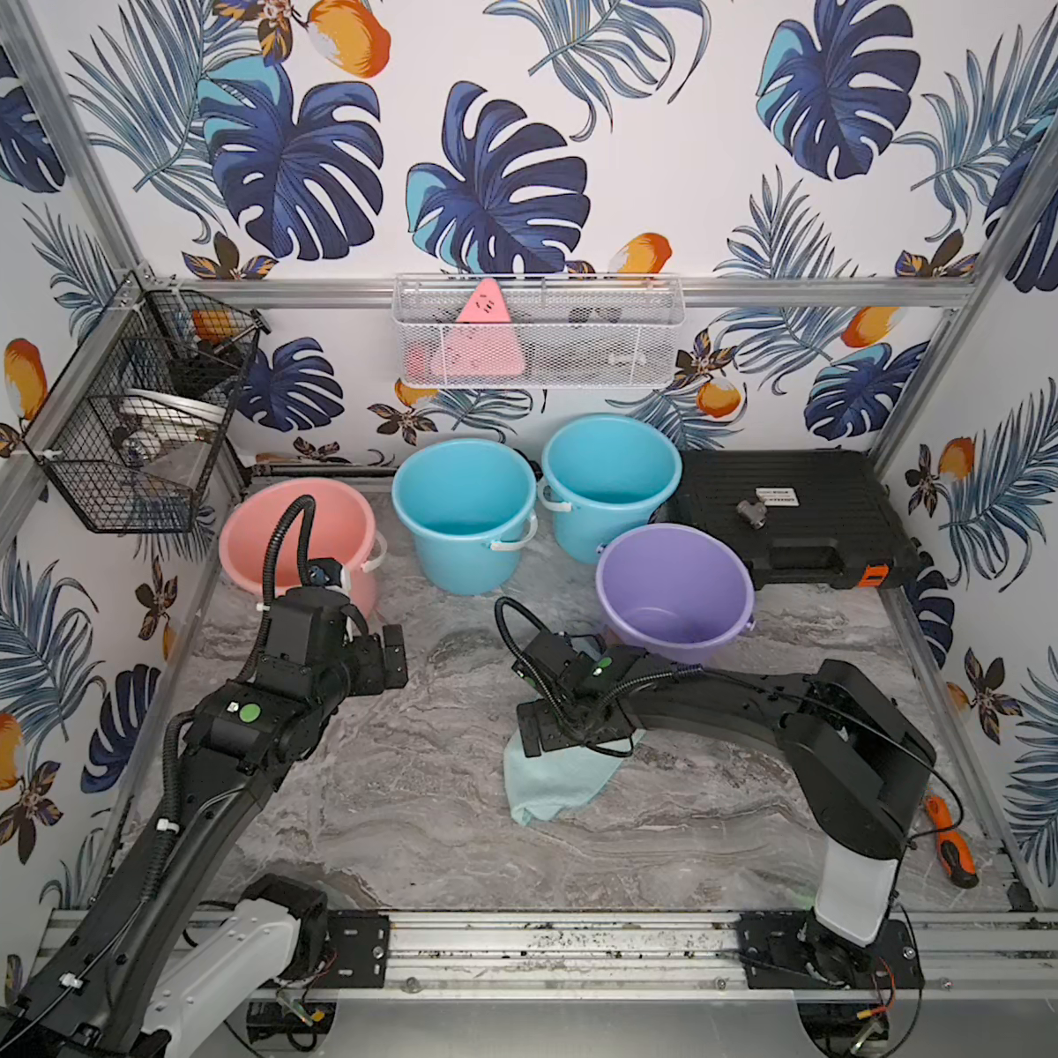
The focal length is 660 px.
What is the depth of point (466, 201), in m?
0.862
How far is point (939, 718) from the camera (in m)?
0.975
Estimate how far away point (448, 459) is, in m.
1.028
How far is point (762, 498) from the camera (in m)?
1.115
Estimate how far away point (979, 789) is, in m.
0.930
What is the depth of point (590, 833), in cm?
85.0
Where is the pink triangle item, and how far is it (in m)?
(481, 338), 0.942 m
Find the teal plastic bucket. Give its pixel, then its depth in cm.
(458, 497), 102.8 cm
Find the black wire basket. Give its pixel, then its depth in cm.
(128, 442), 85.0 cm
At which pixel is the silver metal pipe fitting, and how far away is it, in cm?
(756, 513), 107.5 cm
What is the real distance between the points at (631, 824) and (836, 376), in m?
0.773
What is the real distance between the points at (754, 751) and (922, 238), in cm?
79.6
